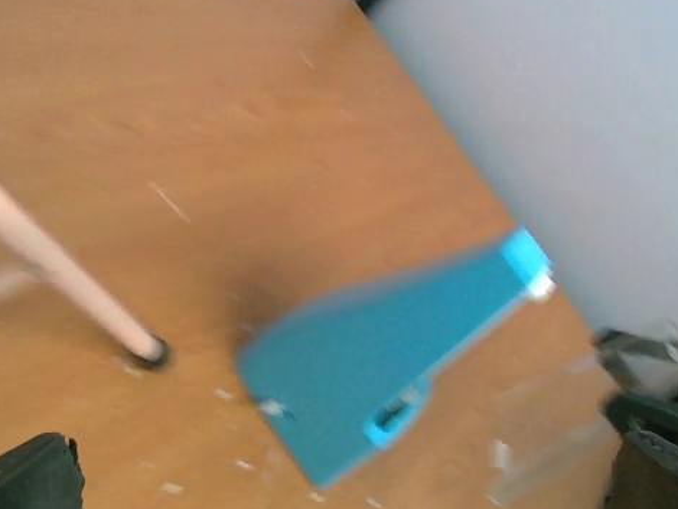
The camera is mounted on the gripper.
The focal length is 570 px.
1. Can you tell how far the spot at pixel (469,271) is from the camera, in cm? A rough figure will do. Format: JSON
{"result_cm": 28}
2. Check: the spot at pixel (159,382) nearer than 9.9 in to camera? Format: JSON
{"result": false}
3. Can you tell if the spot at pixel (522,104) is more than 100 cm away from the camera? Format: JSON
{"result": false}
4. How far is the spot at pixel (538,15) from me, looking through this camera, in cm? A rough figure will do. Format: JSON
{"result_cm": 74}
